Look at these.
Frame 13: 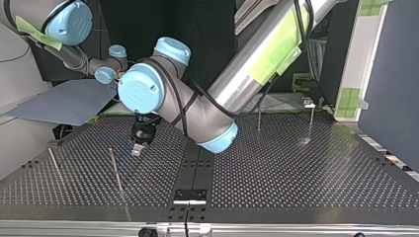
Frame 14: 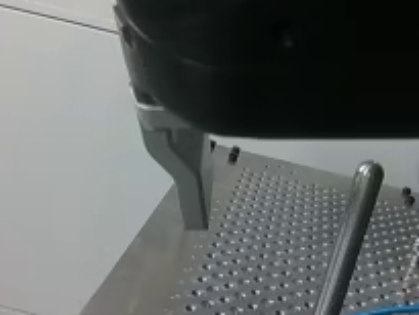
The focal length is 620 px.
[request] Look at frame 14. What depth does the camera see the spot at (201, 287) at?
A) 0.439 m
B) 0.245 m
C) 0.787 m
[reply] A
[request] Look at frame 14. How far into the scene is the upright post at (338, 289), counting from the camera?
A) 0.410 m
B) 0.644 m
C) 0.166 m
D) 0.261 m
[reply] D
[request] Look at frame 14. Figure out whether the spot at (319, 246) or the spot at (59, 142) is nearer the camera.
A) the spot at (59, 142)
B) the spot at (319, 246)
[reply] B
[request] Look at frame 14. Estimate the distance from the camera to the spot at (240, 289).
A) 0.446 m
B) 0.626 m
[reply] A
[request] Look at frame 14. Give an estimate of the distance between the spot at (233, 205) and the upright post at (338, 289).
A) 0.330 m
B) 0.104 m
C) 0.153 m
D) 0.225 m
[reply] A
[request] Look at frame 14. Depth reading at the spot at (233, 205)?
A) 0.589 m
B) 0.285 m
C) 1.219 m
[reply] A
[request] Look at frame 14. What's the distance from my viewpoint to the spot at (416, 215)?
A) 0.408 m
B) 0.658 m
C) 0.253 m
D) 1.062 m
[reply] B
